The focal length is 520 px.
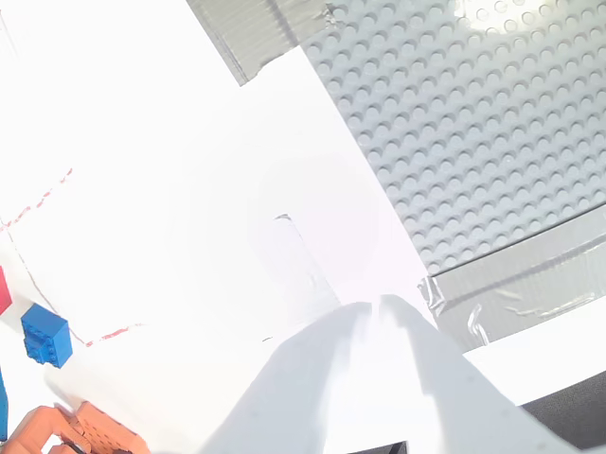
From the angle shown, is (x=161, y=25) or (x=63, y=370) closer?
(x=161, y=25)

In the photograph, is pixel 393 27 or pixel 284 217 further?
pixel 284 217

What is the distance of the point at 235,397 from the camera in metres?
0.29

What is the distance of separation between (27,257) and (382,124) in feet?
0.79

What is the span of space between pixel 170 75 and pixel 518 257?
0.560ft

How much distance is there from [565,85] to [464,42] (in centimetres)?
4.4

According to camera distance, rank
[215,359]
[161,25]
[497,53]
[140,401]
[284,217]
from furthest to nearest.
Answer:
[140,401]
[215,359]
[284,217]
[161,25]
[497,53]

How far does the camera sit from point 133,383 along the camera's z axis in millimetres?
304

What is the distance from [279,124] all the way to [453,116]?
7.0cm

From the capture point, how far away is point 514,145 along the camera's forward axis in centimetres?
19.2

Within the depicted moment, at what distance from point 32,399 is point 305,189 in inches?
14.21

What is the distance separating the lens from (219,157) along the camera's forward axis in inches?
8.72

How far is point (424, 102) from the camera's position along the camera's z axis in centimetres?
19.4

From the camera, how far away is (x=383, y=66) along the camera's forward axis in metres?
0.19

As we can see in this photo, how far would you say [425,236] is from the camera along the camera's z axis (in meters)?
0.22

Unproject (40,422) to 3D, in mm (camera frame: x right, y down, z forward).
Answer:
(-223, 164, 294)

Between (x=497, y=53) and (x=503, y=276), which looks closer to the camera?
(x=497, y=53)

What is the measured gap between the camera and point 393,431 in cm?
27.8

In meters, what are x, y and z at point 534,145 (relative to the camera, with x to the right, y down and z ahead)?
(0.080, -0.025, 0.191)

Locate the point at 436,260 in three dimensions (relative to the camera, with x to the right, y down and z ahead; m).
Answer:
(0.046, 0.023, 0.222)

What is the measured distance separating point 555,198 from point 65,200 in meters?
0.25

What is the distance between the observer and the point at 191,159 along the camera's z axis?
224mm

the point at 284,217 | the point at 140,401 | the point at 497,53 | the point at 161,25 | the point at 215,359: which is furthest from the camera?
the point at 140,401
